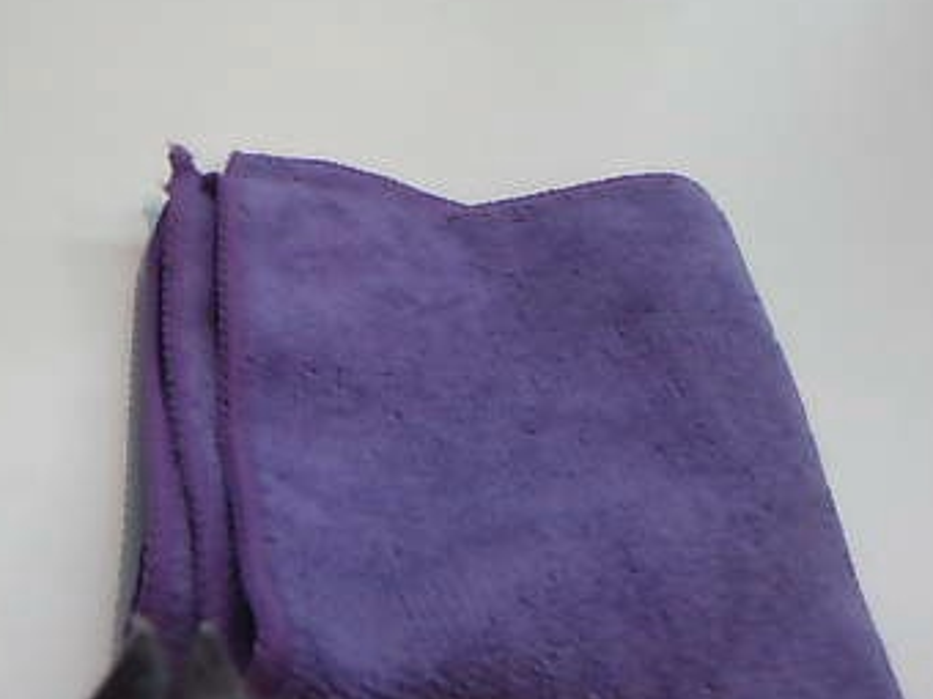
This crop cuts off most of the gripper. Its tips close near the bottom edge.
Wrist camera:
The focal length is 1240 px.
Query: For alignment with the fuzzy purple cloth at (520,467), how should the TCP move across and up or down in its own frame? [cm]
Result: right: 5.2 cm / down: 9.0 cm
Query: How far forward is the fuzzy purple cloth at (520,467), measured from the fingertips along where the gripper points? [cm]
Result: 12.4 cm
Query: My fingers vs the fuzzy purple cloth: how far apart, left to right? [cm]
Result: right: 5.2 cm
